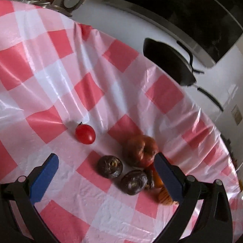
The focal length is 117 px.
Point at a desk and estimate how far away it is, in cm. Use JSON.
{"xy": [22, 77], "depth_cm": 11.5}
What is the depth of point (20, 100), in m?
0.127
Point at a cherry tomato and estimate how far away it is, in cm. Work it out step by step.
Position in the image: (85, 134)
Edges: (75, 129), (95, 138)
Apparent size = sqrt((95 - 75)^2 + (138 - 129)^2) = 22 px
True size: about 3.7 cm
Distance = focal length * true size / apparent size = 117 * 3.7 / 22 = 19.7 cm
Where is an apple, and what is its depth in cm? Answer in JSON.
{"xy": [142, 149], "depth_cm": 18.6}
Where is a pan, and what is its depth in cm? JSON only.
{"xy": [167, 61], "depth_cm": 35.5}
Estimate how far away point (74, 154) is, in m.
0.168
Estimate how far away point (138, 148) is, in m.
0.186
